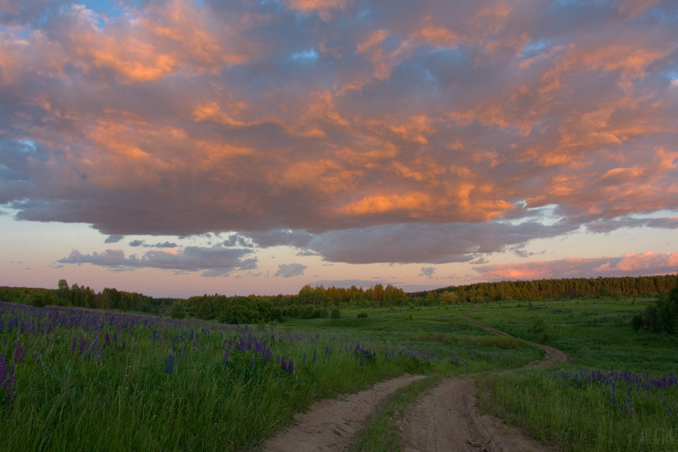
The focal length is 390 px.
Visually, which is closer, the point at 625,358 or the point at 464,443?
the point at 464,443

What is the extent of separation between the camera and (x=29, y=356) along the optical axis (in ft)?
18.0

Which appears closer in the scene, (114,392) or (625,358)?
(114,392)

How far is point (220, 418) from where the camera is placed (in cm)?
529

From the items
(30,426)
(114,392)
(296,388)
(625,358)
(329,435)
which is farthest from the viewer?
(625,358)

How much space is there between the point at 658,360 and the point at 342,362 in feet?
99.5

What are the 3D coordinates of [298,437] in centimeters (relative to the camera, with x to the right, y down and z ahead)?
(-65, 337, 616)

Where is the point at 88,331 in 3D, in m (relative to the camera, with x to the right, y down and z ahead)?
(-5.12, 2.17, 7.83)

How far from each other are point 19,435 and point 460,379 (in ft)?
54.0

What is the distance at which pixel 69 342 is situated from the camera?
661 cm

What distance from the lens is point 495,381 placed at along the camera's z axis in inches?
569

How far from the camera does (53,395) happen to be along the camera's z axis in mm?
4275

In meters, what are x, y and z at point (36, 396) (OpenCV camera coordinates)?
(-3.23, 1.83, 4.08)

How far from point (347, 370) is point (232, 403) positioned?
640 centimetres

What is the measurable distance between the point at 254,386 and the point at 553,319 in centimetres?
6741

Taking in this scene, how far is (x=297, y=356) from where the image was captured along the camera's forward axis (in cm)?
965

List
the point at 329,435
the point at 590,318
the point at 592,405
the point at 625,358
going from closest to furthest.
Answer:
the point at 329,435
the point at 592,405
the point at 625,358
the point at 590,318

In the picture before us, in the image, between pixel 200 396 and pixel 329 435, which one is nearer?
pixel 200 396

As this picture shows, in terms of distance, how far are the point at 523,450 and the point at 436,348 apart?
26626 mm

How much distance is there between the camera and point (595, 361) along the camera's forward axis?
2926 centimetres

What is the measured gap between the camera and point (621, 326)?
4756 cm

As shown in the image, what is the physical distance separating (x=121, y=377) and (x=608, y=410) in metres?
10.6

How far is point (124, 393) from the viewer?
15.4 ft
